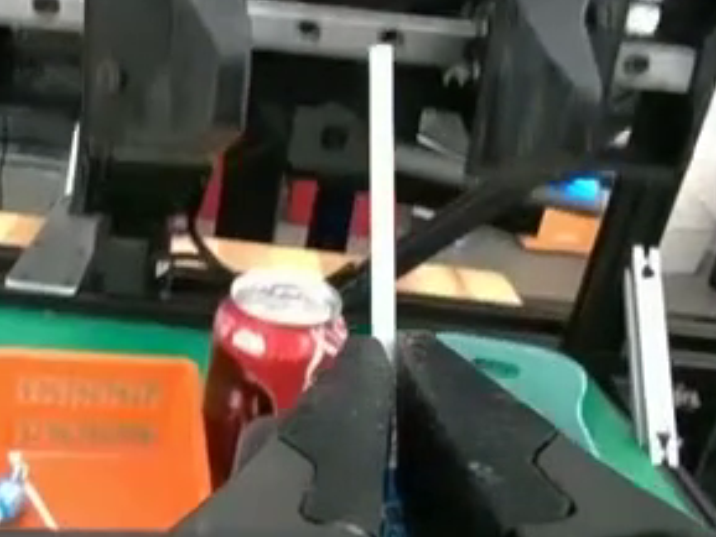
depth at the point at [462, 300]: 0.687 m
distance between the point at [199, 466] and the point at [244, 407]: 0.034 m
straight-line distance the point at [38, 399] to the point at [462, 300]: 0.375 m
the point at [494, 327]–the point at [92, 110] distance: 0.539 m
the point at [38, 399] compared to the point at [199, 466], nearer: the point at [199, 466]
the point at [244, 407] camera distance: 0.375 m
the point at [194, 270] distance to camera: 0.624 m
